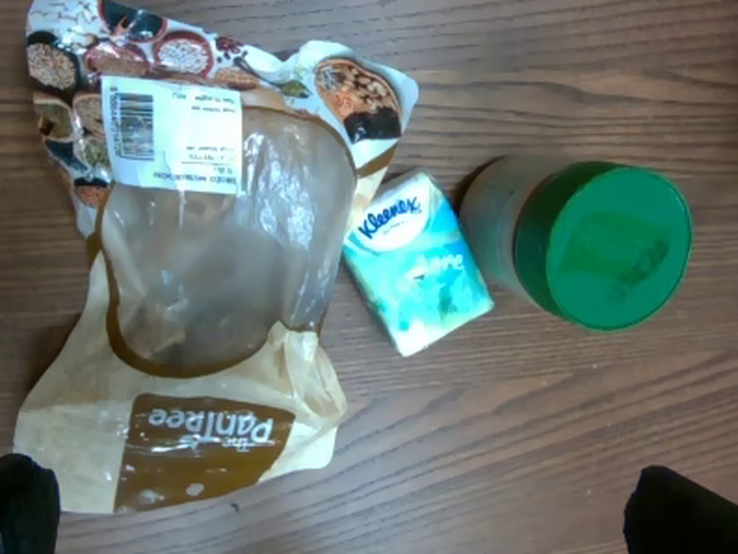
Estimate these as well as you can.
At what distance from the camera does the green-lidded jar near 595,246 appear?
approximately 9.3 inches
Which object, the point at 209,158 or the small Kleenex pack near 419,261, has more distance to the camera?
the small Kleenex pack near 419,261
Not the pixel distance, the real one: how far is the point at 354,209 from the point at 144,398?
approximately 4.7 inches
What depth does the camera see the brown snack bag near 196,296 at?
approximately 10.0 inches
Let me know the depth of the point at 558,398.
approximately 13.9 inches
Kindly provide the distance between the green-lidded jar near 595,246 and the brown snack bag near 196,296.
approximately 6.4 inches
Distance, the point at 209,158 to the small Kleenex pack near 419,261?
approximately 4.2 inches
